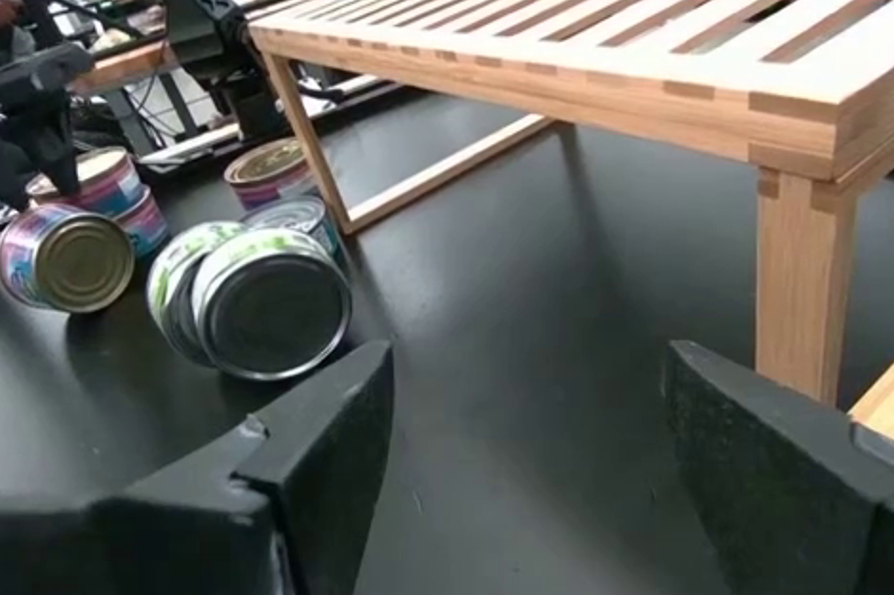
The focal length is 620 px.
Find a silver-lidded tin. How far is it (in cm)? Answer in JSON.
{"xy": [269, 293], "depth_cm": 33.7}
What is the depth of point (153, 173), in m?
0.711
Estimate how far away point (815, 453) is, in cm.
6.6
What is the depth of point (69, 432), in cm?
37.6
